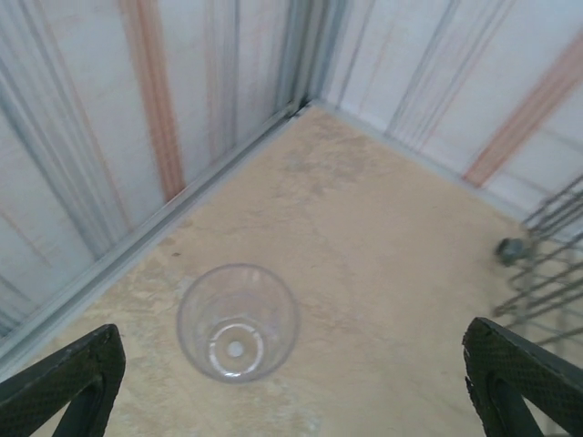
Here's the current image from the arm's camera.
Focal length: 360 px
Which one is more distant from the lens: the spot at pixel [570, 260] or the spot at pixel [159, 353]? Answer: spot at pixel [570, 260]
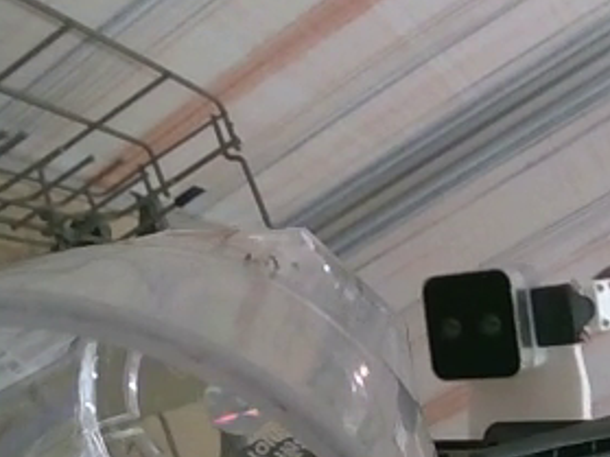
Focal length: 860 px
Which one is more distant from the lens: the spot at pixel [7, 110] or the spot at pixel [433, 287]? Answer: spot at pixel [7, 110]
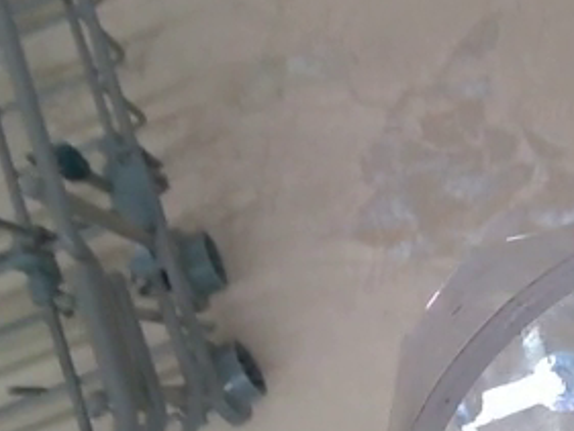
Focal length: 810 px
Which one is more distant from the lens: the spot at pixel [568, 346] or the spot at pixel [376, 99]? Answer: spot at pixel [376, 99]
